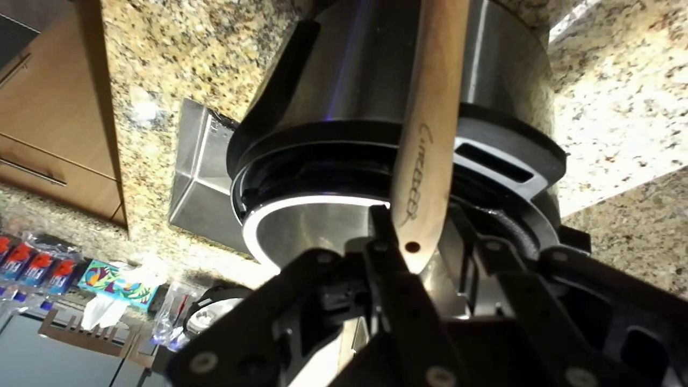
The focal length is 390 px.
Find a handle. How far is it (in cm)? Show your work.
Position in the image: (421, 179)
Edges: (402, 132), (454, 137)
Size in pixels = √((454 − 402)² + (137 − 132)²) = 52 px
Physical size ≈ 2.0 cm
Distance from the camera = focal length × physical size ÷ size in pixels = 390 × 2.0 ÷ 52 = 15.0 cm
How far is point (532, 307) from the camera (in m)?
0.091
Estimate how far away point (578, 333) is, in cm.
8.1
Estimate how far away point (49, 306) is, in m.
1.312
